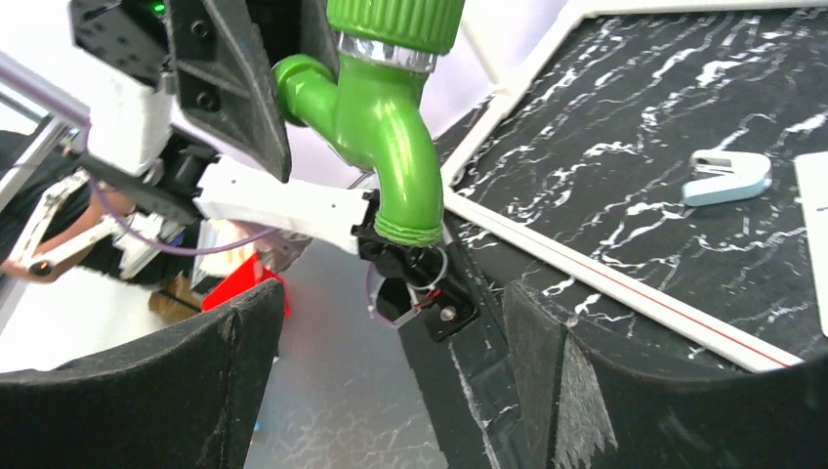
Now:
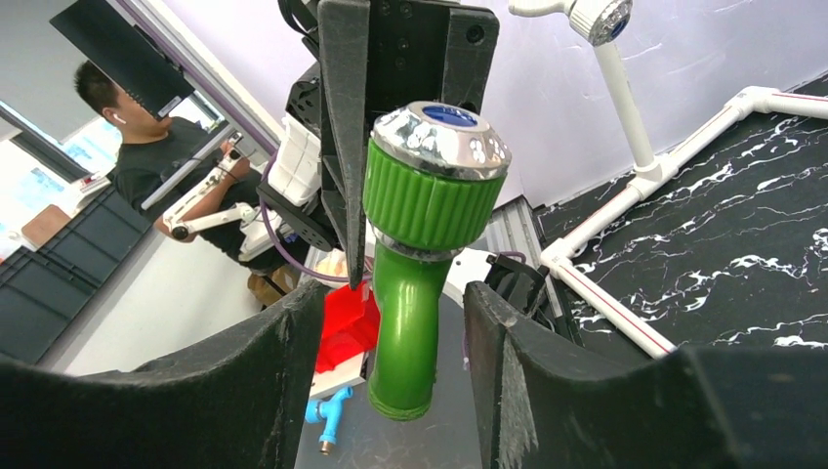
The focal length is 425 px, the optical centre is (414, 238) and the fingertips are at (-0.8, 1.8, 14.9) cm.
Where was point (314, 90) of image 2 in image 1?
[107, 8]
